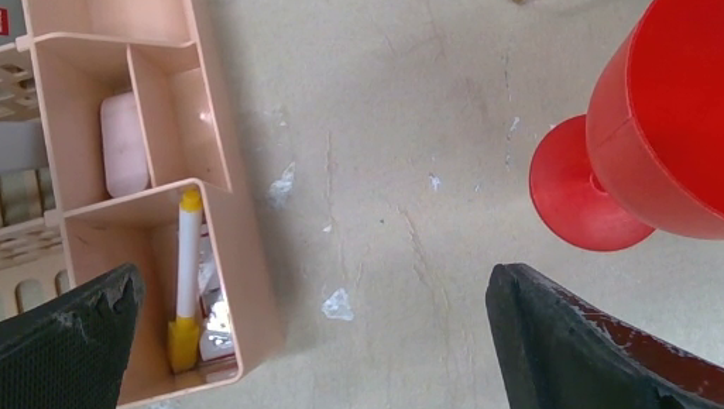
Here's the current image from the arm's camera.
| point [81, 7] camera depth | 0.316 metres |
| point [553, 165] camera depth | 0.325 metres |
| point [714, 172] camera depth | 0.240 metres |
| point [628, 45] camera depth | 0.168 metres |
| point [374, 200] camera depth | 0.333 metres |
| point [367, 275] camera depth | 0.329 metres |
